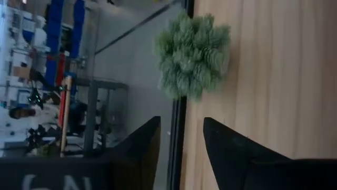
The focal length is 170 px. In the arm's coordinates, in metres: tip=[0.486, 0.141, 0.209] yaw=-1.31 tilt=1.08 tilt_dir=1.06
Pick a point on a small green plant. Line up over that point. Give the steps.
Small green plant: pixel (194, 54)
Spot straight below the gripper: (300, 138)
Error right in the picture ≈ -0.073 m
Error up in the picture ≈ 0.121 m
Picture right, in the arm's axes = (cos(yaw), sin(yaw)) = (cos(-1.31), sin(-1.31)) = (0.258, -0.966)
Picture up, in the arm's axes = (-sin(yaw), cos(yaw)) = (0.966, 0.258)
Move = error right · picture right + error up · picture up = -0.073 · (0.258, -0.966) + 0.121 · (0.966, 0.258) = (0.098, 0.102) m
Goal = tip + move = (0.486, 0.141) + (0.098, 0.102) = (0.584, 0.243) m
Distance to move = √(0.098² + 0.102²) = 0.141 m
Lined up before moving (within 0.02 m)? 0.141 ≥ 0.02, so no
